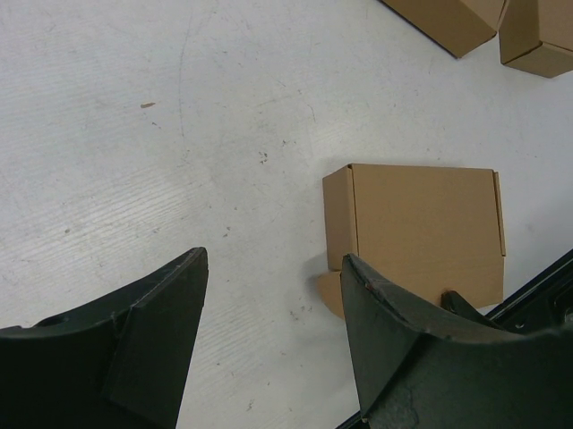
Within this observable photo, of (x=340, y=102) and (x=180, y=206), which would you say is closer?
(x=180, y=206)

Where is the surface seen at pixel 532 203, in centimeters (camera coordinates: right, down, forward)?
(32.3, -2.0, 45.4)

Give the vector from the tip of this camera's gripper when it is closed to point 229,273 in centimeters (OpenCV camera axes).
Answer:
(-4.4, 3.1, 16.5)

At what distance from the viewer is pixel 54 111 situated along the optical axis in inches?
10.95

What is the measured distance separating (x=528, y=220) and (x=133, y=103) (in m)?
0.48

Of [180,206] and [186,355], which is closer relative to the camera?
[186,355]

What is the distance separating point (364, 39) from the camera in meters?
0.39

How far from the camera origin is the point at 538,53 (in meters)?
0.43

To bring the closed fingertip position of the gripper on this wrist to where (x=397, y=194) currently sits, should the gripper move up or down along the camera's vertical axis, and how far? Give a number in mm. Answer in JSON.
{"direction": "up", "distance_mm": 39}

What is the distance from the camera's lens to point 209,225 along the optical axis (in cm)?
31.2

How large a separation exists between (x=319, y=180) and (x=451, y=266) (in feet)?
0.50

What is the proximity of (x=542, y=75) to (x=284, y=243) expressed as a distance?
441 mm

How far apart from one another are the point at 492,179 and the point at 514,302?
0.572 feet

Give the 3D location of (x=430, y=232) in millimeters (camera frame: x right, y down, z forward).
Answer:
(135, 13, 326)

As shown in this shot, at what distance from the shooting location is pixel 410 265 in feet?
1.04

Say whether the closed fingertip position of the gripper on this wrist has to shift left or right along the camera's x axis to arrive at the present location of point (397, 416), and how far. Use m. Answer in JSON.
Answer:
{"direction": "right", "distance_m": 0.030}

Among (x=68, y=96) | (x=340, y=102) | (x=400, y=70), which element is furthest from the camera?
(x=400, y=70)

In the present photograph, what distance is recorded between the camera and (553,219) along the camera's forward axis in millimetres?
466

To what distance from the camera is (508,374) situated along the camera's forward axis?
42 millimetres

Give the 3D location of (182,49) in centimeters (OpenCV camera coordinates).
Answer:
(-9.3, -15.4, 31.7)

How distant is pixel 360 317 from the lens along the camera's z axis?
10.9 centimetres

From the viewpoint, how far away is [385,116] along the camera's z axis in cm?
38.8

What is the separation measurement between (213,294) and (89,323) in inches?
9.44

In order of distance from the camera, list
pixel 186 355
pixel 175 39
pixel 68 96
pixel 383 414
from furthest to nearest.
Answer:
1. pixel 175 39
2. pixel 68 96
3. pixel 186 355
4. pixel 383 414

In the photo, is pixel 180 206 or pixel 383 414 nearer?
pixel 383 414

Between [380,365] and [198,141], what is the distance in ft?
0.89

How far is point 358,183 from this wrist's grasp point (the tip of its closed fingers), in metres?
0.18
